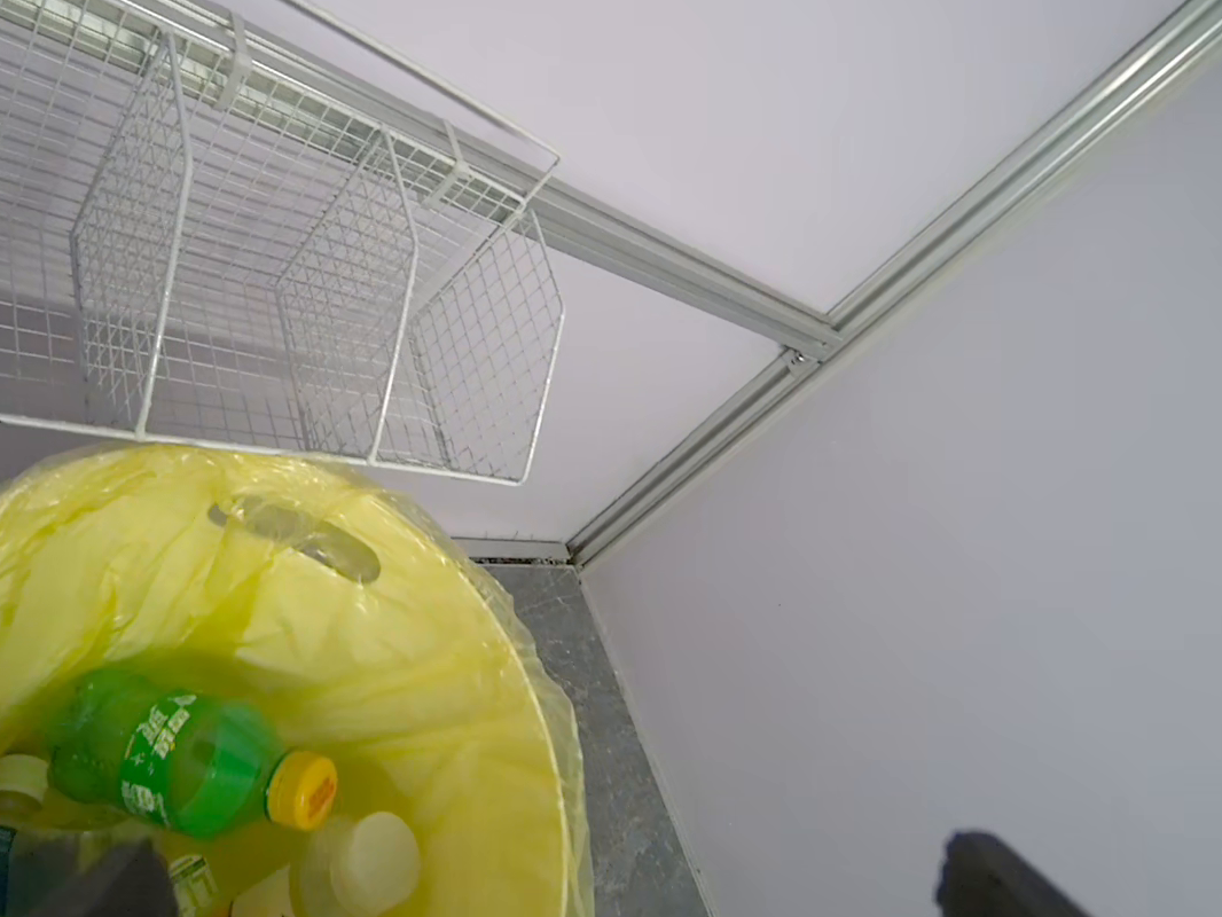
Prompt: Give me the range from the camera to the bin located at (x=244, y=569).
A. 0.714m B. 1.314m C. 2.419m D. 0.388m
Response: D

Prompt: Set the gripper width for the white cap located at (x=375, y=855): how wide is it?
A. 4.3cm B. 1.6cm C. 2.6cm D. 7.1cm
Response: A

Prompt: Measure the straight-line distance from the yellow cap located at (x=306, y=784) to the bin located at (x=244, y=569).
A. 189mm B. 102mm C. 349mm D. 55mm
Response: B

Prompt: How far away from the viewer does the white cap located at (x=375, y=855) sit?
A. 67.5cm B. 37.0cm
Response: B

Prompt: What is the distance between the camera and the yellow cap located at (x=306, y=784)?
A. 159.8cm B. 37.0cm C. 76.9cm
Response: B

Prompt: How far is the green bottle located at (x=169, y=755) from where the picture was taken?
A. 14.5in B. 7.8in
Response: A

